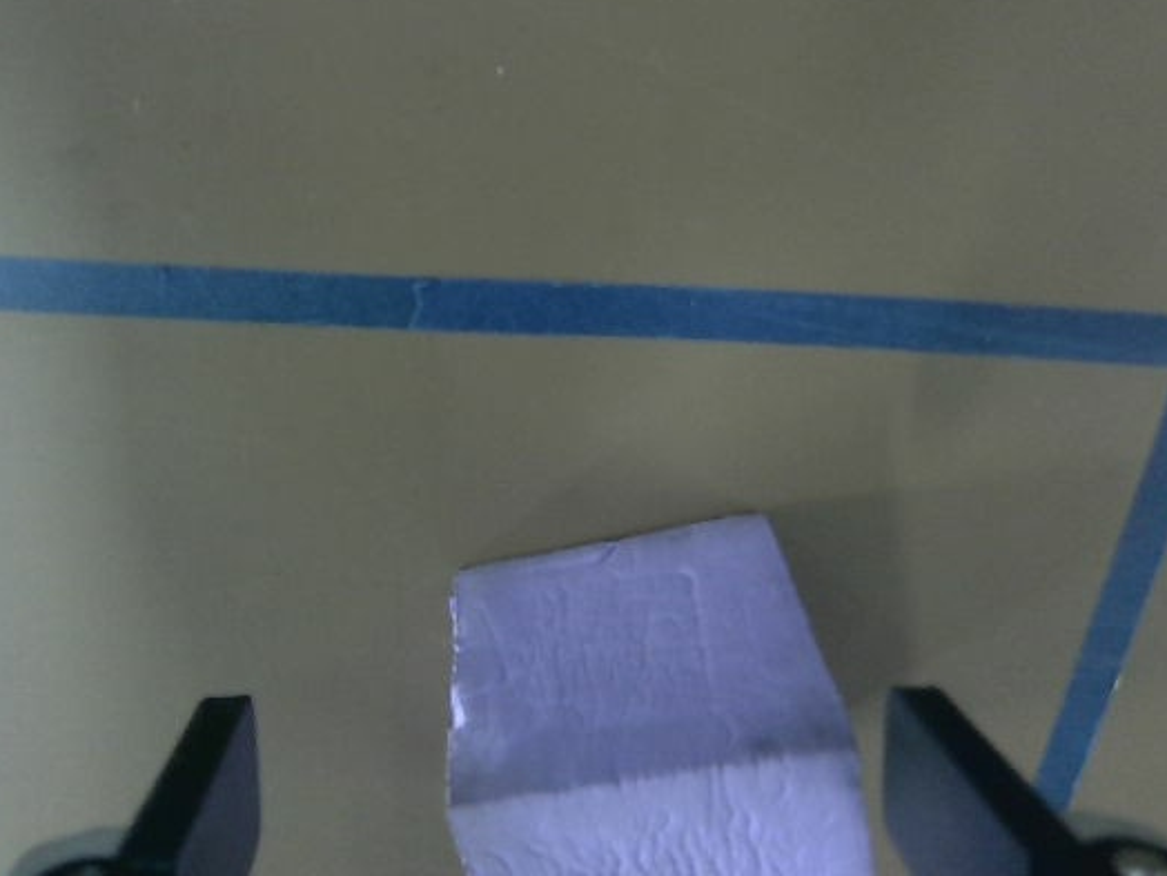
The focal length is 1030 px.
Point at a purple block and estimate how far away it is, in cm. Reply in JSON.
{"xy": [651, 718], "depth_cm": 15.9}
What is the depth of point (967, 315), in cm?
18.3
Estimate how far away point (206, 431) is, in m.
0.191
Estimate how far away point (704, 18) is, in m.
0.163
